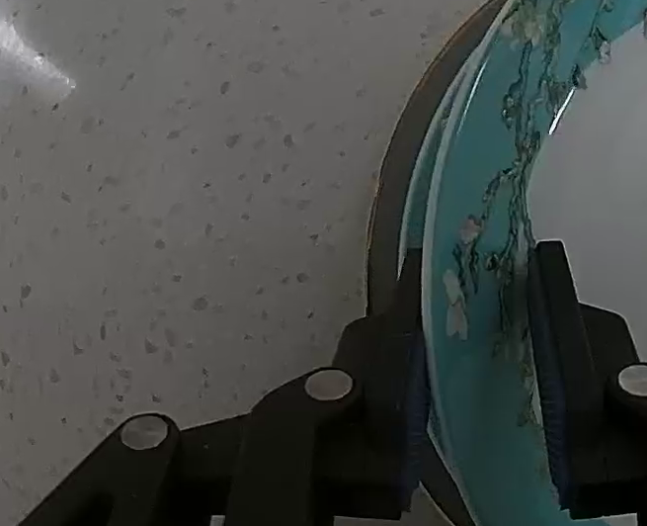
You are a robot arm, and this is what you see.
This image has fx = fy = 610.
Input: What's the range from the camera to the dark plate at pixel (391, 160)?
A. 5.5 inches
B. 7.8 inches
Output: B. 7.8 inches
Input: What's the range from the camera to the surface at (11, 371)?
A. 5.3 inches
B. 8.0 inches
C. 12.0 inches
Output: B. 8.0 inches
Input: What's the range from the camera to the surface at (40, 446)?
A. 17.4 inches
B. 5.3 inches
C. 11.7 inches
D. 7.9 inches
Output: D. 7.9 inches
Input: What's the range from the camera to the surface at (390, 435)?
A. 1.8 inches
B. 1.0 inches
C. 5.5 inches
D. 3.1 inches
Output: D. 3.1 inches
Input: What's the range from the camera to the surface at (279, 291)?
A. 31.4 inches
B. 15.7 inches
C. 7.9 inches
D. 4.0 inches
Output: C. 7.9 inches
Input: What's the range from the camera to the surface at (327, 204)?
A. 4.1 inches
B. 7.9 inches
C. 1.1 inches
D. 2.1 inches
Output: B. 7.9 inches
